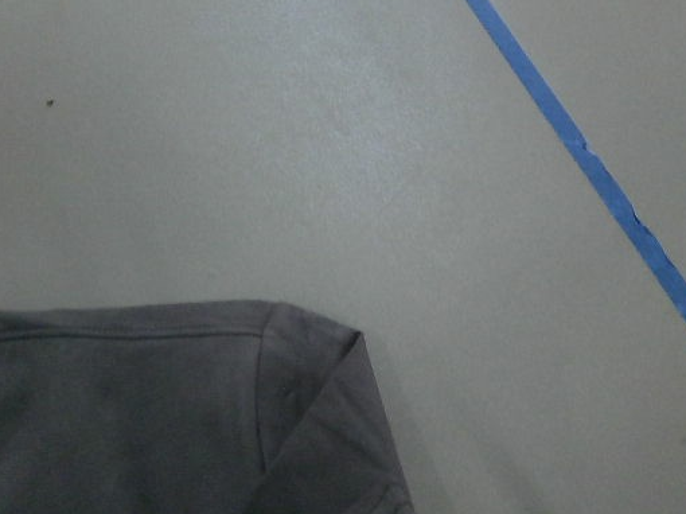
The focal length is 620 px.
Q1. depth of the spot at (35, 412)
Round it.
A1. 27 cm

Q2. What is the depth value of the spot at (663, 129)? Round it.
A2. 28 cm

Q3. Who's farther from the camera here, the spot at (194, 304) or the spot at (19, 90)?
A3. the spot at (19, 90)

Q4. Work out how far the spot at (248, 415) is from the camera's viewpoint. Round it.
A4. 26 cm

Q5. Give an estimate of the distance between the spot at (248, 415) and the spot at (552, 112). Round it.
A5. 19 cm

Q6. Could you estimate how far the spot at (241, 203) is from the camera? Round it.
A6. 29 cm

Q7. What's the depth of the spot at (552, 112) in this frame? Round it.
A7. 29 cm

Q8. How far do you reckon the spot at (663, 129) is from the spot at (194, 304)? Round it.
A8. 23 cm

